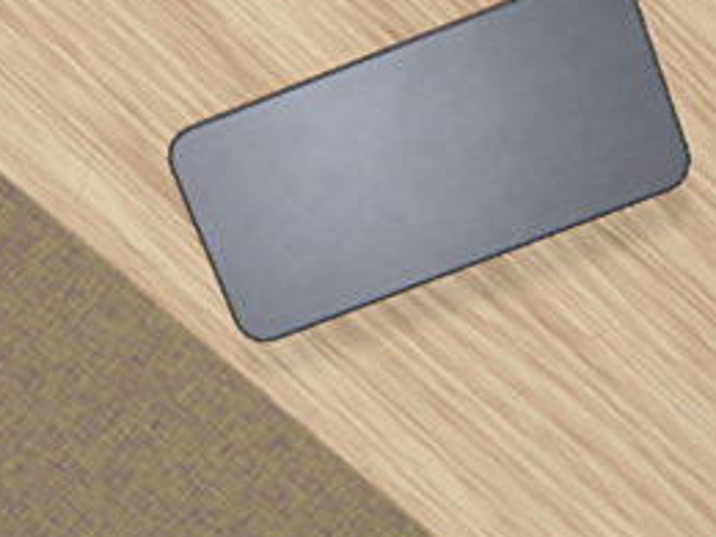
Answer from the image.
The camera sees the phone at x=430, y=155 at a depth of 30.3cm.
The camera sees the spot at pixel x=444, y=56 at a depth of 29.7cm.
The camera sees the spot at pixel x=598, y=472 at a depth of 33.2cm.
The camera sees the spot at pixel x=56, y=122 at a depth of 31.1cm.
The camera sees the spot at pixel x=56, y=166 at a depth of 31.4cm.
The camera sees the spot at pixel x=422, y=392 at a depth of 32.7cm.
